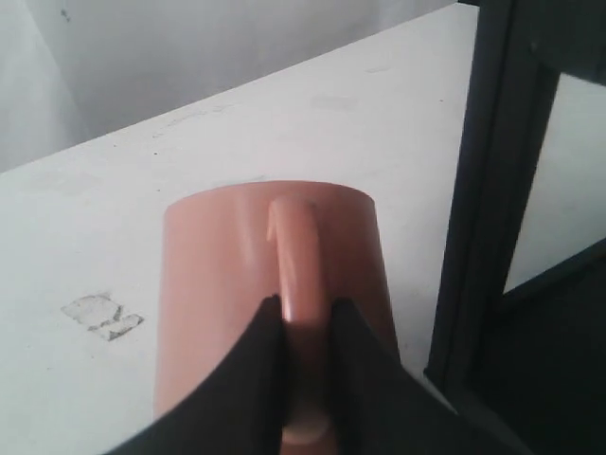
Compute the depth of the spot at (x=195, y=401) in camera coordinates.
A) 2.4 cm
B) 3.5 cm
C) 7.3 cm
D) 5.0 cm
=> C)
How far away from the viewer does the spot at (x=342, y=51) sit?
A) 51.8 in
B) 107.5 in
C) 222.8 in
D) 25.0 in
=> D)
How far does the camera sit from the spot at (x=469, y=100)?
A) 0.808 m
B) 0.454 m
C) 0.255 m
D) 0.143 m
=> D)
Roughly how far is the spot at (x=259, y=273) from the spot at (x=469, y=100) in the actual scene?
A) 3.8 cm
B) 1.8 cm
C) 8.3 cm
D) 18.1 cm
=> C)
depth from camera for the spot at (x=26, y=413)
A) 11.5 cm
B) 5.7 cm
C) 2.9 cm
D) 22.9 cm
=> D)
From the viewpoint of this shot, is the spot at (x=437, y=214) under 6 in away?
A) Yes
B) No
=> B)
